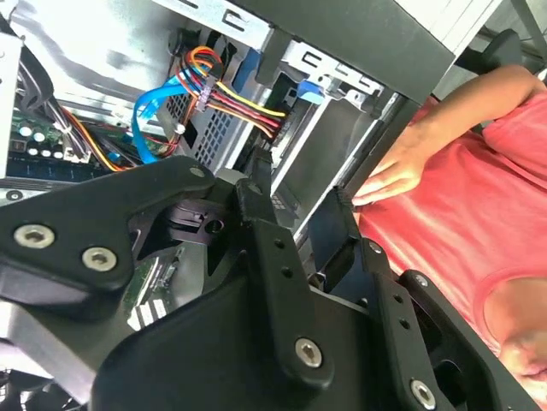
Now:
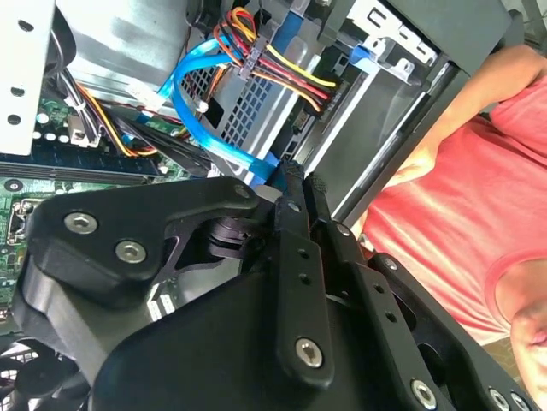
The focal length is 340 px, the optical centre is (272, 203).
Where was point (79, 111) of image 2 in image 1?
[66, 134]
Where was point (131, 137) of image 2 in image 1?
[117, 154]
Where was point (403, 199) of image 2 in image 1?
[397, 212]
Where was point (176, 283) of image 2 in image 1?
[169, 289]
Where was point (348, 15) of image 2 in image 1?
[282, 59]
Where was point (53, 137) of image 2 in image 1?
[48, 153]
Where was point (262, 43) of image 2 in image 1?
[212, 81]
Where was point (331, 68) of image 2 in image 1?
[282, 99]
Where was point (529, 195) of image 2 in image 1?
[518, 213]
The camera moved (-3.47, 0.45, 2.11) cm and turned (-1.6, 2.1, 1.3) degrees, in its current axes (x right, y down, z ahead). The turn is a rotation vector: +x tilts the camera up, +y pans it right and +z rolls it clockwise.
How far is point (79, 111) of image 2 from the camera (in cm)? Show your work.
Match in image 1: (66, 134)
Lens distortion: small
With the camera's turn undone = (66, 134) rotated by (1.6, -2.1, -1.3) degrees = (46, 127)
Disparity in x = 46 - 79 = -33 px
Pixels from centre = 46 - 272 = -226 px
Depth = (focal length · move right - pixels from centre · move ahead) / disparity = (340 · (-3.47) - (-226) · 2.11) / (-33) = (-1179.8 - (-476.86)) / (-33) = -702.94 / (-33) = 21.3 cm
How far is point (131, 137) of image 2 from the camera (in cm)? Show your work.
Match in image 1: (117, 154)
Lens distortion: small
With the camera's turn undone = (117, 154) rotated by (1.6, -2.1, -1.3) degrees = (100, 147)
Disparity in x = 100 - 131 = -31 px
Pixels from centre = 100 - 272 = -172 px
Depth = (focal length · move right - pixels from centre · move ahead) / disparity = (340 · (-3.47) - (-172) · 2.11) / (-31) = (-1179.8 - (-362.92)) / (-31) = -816.88 / (-31) = 26.4 cm
